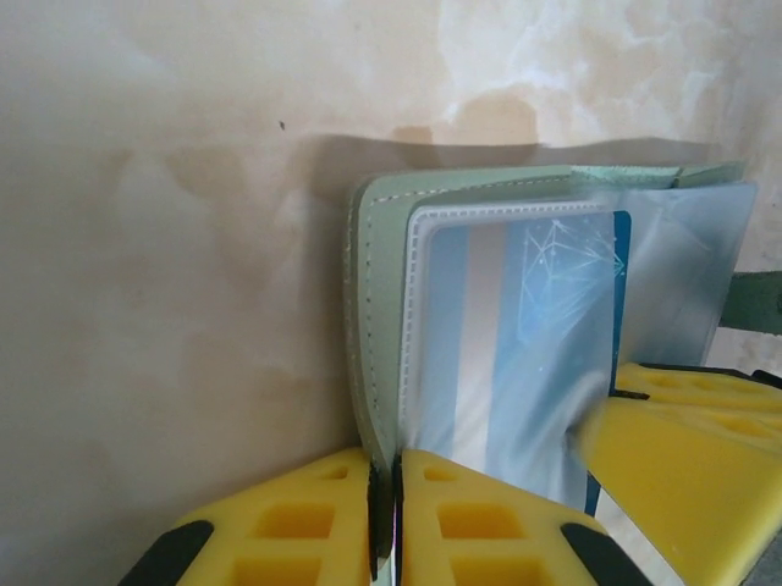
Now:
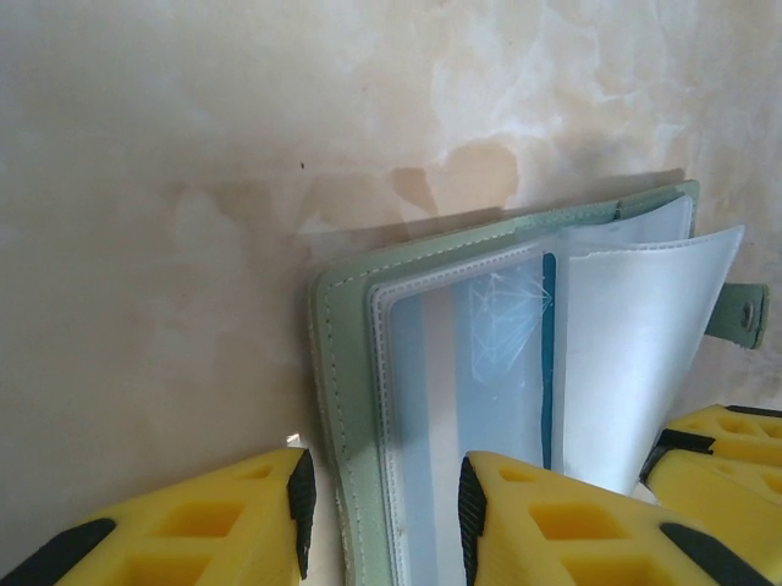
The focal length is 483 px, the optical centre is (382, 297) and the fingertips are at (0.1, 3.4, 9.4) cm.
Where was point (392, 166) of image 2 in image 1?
[393, 125]
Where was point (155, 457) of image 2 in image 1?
[121, 488]
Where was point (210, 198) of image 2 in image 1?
[165, 169]
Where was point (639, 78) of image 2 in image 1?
[673, 17]
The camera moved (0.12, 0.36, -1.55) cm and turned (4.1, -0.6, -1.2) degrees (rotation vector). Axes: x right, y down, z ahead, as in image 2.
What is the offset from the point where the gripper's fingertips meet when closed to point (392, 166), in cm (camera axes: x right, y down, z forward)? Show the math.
Same point in image 1: (393, 125)
Lens distortion: small
With the camera's turn undone = (393, 125) rotated by (-4.1, 0.6, 1.2) degrees = (401, 163)
Parallax in x = 401 − 392 = 9 px, too small to triangulate
Estimated depth ≈ 9.7 cm
Right of the camera = (x − centre x) × depth / focal length = (392 − 382) × 9.7 / 483 = 0.2 cm
Down from the camera = (y − centre y) × depth / focal length = (166 − 297) × 9.7 / 483 = -2.6 cm
From the fingertips = (right, down, depth) − fingertips = (0.2, -2.6, 9.7) − (0.1, 3.4, 9.4) = (0.1, -6.0, 0.3) cm
Would the fingertips close on that exact spot? no
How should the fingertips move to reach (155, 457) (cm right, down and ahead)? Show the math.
Same point in image 1: (121, 488)
Lens distortion: small
With the camera's turn undone = (121, 488) rotated by (-4.1, 0.6, 1.2) degrees = (115, 522)
Parallax in y = 522 − 457 = 65 px
Pixels from centre = 522 − 297 = 225 px
Depth = (focal length × move down − pixels from centre × move ahead) / parallax = (483 × 0.36 − 225 × (-1.55)) / 65 = (173.88 − (-348.75)) / 65 = 522.63 / 65 = 8.0 cm
Right of the camera = (x − centre x) × depth / focal length = (155 − 382) × 8.0 / 483 = -3.8 cm
Down from the camera = (y − centre y) × depth / focal length = (457 − 297) × 8.0 / 483 = 2.7 cm
From the fingertips = (right, down, depth) − fingertips = (-3.8, 2.7, 8.0) − (0.1, 3.4, 9.4) = (-3.9, -0.7, -1.4) cm
Would the fingertips close on that exact spot? maybe
